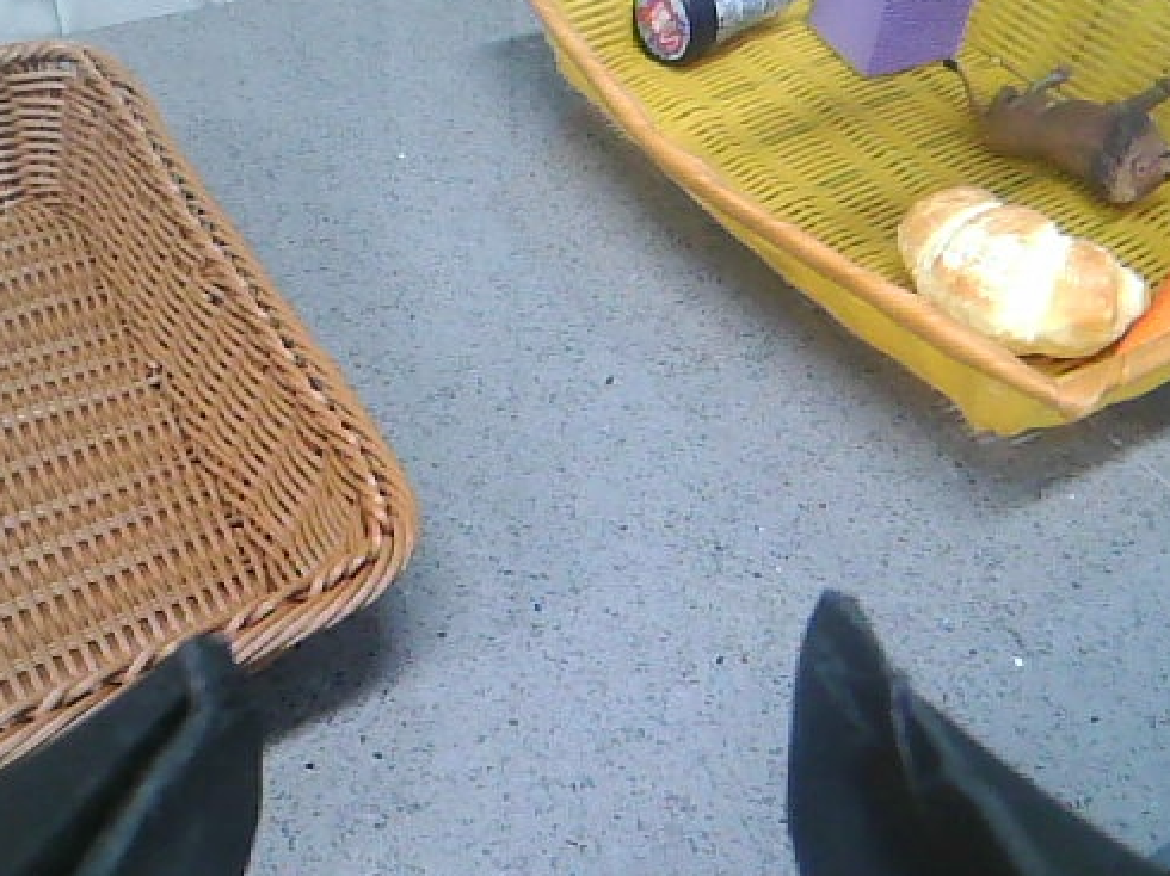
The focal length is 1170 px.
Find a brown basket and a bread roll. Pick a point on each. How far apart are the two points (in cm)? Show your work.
Brown basket: at (79, 452), depth ~ 41.0 cm
Bread roll: at (1039, 290), depth ~ 42.9 cm
Offset in the image plane ~ 34.7 cm
Depth offset = 42.9 - 41.0 = 1.9 cm
Straight-line distance = sqrt(offset in the image plane**2 + depth offset**2) = sqrt(34.7**2 + 1.9**2) = 34.8 cm
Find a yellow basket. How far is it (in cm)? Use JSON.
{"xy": [805, 158], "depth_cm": 57.2}
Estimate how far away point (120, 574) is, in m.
0.371
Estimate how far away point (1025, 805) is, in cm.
8.2
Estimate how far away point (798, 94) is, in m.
0.613
